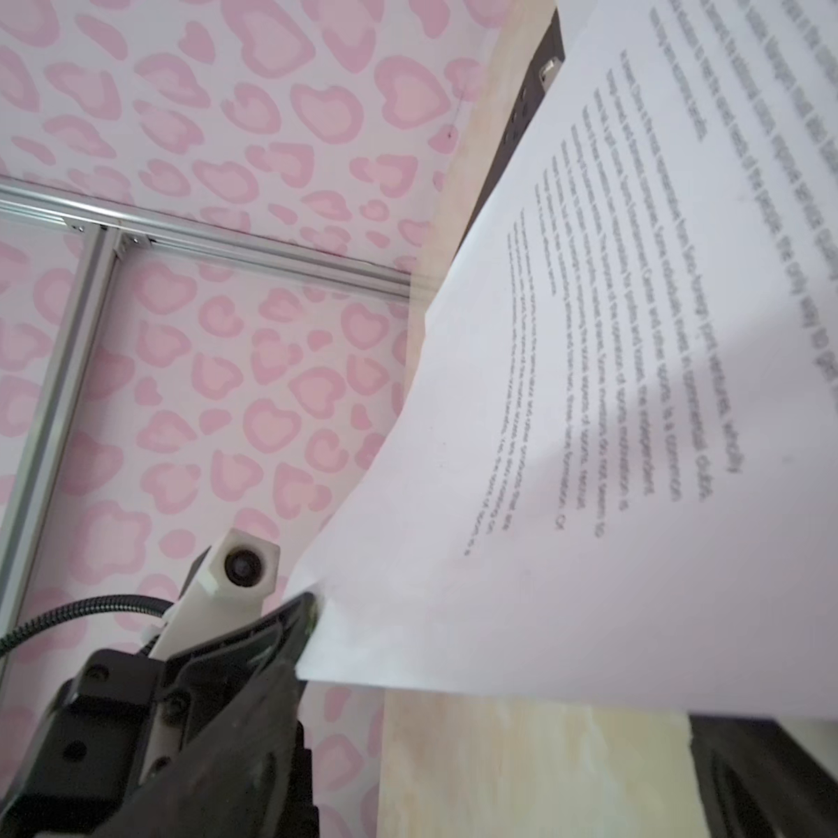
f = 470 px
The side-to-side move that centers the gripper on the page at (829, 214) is 6 centimeters right.
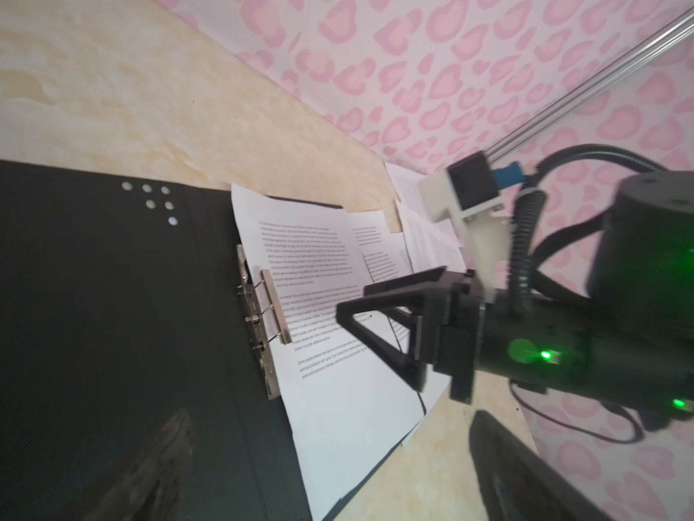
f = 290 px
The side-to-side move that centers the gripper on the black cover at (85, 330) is 15 centimeters left.
